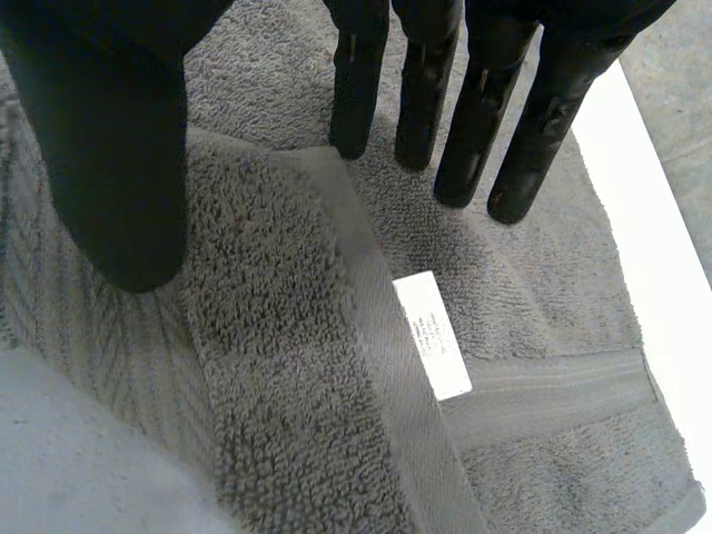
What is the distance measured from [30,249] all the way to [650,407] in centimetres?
32.8

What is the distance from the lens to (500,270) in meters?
0.214

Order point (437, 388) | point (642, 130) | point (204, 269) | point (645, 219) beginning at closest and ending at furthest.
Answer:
point (204, 269) < point (437, 388) < point (645, 219) < point (642, 130)

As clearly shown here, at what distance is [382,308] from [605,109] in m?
0.462

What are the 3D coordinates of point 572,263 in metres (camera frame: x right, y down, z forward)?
(0.133, 0.000, 0.263)

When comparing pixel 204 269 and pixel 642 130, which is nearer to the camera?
pixel 204 269

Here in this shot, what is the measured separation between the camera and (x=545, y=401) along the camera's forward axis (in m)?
0.206

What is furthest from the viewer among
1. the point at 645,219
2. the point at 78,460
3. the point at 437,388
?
the point at 645,219

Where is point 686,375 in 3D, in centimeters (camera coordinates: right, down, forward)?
(26.3, 8.8, 34.0)

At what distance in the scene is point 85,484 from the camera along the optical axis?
9.7 cm

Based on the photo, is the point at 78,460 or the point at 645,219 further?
the point at 645,219

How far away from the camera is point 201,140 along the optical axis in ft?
0.460

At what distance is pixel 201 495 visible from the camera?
0.359ft

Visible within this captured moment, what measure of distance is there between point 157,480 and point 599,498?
0.203m

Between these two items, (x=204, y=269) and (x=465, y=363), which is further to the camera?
(x=465, y=363)

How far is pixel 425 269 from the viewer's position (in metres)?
0.184

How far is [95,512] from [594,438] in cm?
22.1

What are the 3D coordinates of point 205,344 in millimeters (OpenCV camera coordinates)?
(-41, 23, 123)

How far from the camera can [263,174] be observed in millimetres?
146

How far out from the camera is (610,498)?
0.213m

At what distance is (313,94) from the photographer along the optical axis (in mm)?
172

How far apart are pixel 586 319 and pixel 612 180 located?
211 mm
